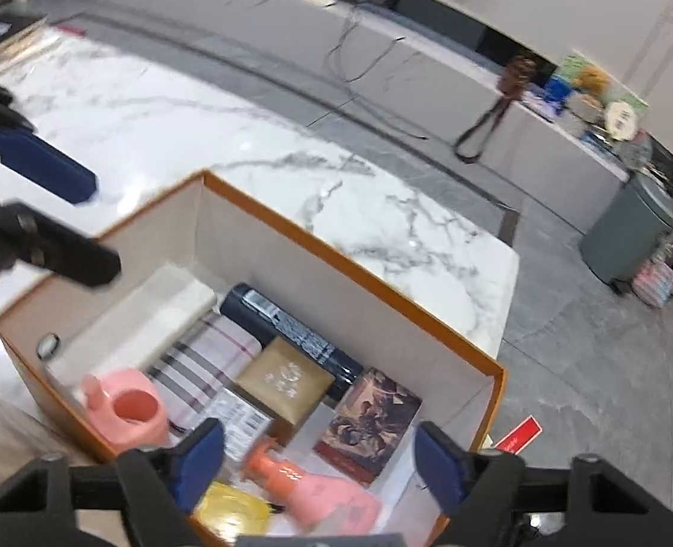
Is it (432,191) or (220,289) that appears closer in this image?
(220,289)

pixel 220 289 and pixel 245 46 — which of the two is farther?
pixel 245 46

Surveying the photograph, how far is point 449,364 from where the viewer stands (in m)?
0.343

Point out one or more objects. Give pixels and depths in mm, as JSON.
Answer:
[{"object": "marble table", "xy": [209, 118], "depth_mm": 633}]

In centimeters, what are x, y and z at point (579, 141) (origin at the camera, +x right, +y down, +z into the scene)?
(95.8, -54.5, 153.3)

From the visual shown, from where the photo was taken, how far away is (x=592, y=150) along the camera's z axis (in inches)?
59.89

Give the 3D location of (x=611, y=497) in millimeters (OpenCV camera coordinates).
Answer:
(53, 40, 65)

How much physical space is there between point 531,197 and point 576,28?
0.770m

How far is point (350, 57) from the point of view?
1.713 metres

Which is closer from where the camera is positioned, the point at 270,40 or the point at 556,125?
the point at 556,125

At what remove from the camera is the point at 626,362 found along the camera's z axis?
4.093ft

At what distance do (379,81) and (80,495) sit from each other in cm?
187.0

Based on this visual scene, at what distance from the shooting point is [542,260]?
1.441 meters

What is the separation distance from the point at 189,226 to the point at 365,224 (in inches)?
9.62

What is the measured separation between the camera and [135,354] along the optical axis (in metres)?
0.323

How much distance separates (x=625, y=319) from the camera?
1.403m

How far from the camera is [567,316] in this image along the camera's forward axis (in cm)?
128.8

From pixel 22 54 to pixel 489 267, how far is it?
0.927 meters
